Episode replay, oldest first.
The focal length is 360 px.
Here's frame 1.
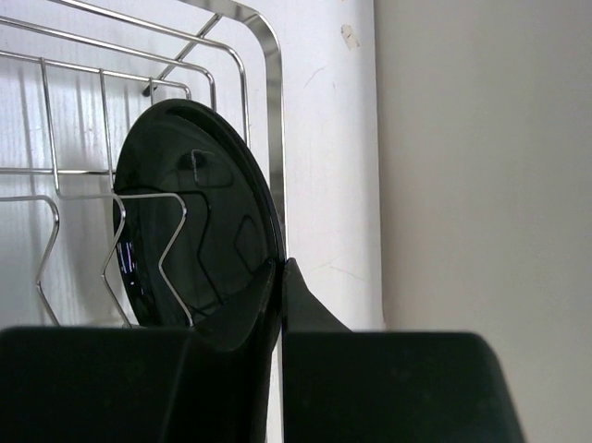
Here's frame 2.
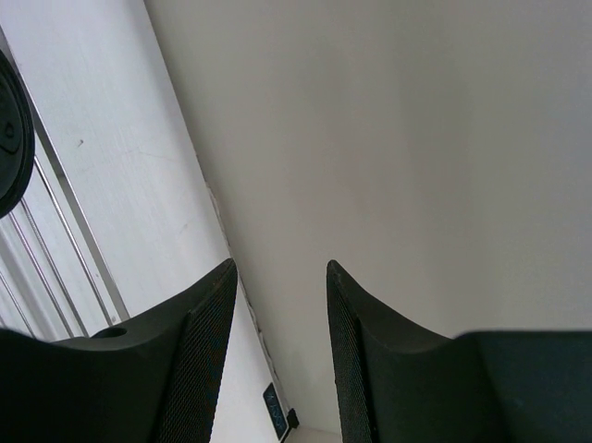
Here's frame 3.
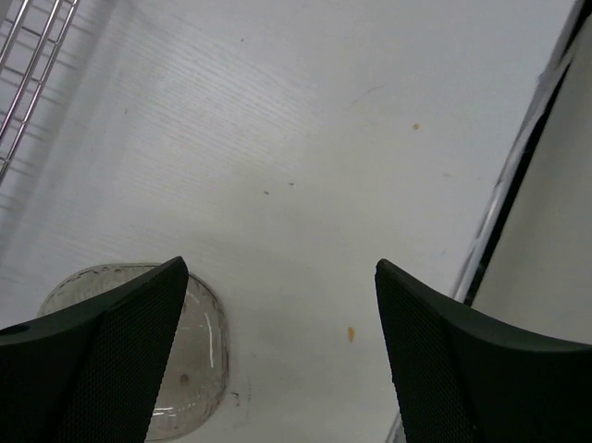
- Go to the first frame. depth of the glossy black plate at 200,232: 17 centimeters
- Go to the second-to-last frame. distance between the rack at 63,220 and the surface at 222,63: 28 centimeters
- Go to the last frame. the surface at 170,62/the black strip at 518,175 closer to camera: the surface at 170,62
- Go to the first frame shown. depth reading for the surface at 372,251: 46 centimeters
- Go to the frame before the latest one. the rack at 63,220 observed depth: 38 centimeters
